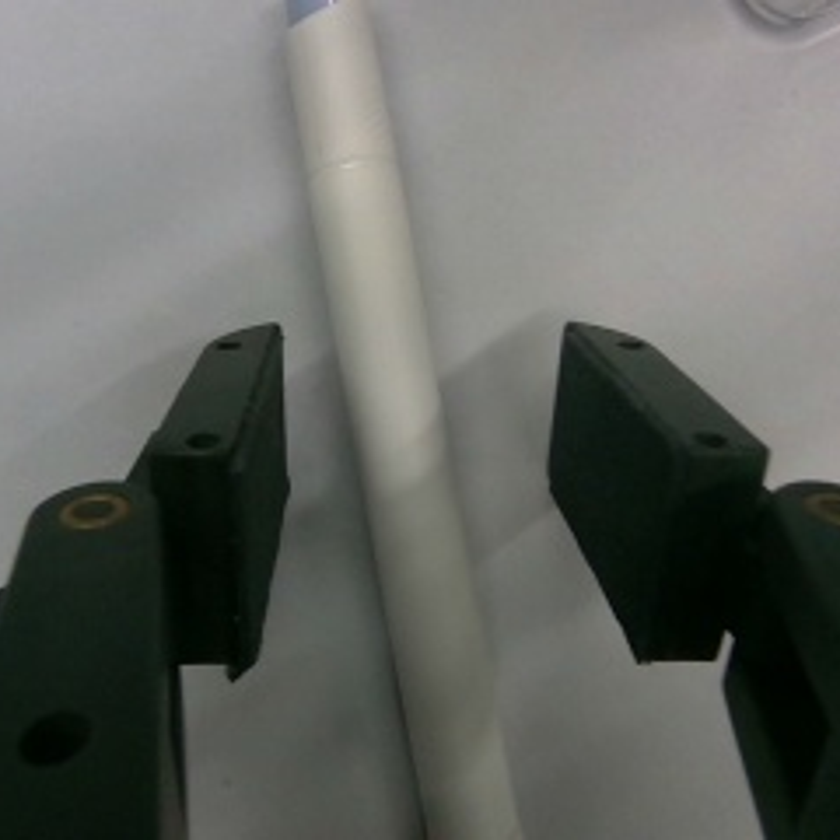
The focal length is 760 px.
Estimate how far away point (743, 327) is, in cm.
11.3
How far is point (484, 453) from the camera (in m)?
0.11
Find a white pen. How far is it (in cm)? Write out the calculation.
Location: (397, 435)
Endpoints: (356, 428), (442, 413)
Apparent span = √((442 − 356)² + (428 − 413)²) = 87 px
Physical span ≈ 1.2 cm
Depth = focal length × physical span / apparent span = 760 × 1.2 / 87 = 10.5 cm
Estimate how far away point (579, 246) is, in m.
0.11
